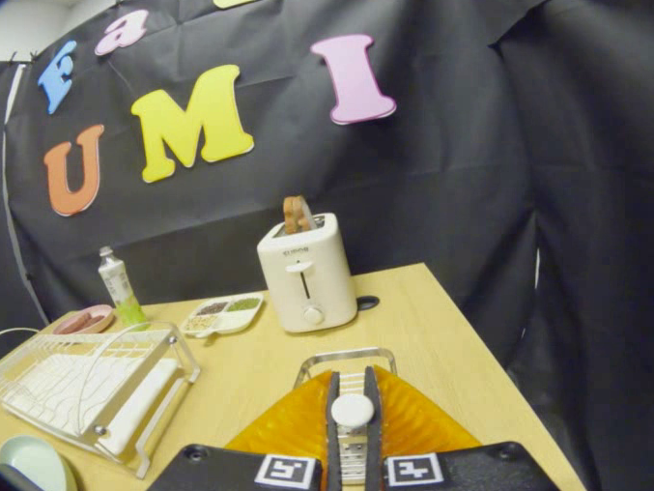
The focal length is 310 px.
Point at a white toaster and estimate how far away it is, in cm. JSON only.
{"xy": [310, 283], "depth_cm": 41.0}
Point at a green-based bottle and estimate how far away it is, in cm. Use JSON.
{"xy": [112, 272], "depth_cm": 48.8}
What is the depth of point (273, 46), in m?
0.62
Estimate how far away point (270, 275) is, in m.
0.41
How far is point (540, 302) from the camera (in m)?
0.75
